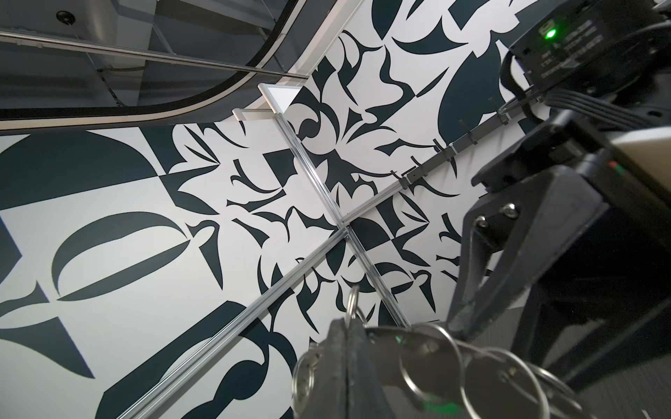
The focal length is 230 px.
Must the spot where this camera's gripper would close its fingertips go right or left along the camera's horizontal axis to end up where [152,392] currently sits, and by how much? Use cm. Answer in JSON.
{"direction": "left", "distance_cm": 33.6}

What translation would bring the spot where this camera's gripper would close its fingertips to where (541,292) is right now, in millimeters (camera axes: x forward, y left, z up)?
(38, -112, 2)

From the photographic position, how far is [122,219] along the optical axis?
495 mm

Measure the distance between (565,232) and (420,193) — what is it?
0.696m

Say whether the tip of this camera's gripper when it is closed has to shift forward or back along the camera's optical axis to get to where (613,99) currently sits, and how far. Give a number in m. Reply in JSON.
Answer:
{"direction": "forward", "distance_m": 0.041}

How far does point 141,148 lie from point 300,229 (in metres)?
0.475

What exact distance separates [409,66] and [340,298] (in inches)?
28.43

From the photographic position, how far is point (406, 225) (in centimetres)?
82.7

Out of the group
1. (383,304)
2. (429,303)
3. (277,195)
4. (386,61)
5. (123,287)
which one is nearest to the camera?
(123,287)

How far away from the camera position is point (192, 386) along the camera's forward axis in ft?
1.534

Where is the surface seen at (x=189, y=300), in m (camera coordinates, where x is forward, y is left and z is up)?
(0.519, 0.343, -0.208)

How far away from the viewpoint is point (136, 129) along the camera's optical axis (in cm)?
58.4

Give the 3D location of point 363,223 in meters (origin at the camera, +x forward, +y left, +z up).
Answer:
(0.916, -0.079, -0.085)

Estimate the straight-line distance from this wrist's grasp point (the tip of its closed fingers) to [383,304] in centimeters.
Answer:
92.9

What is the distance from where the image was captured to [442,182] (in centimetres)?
72.5

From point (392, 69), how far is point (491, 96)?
28.0 cm

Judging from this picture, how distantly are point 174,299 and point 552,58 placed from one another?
0.670 metres

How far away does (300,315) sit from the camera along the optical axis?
68.8 cm

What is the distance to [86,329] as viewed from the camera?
405 mm

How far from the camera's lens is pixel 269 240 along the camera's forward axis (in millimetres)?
720

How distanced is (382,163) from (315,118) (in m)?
0.309

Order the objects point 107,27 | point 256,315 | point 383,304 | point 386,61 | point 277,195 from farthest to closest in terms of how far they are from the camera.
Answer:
point 107,27
point 383,304
point 277,195
point 386,61
point 256,315

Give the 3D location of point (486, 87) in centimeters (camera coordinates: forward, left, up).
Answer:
(60.2, -36.5, 27.0)

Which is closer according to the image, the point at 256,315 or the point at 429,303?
the point at 256,315

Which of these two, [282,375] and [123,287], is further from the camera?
[282,375]

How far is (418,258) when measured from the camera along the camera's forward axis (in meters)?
0.841

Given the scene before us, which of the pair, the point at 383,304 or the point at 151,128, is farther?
the point at 383,304
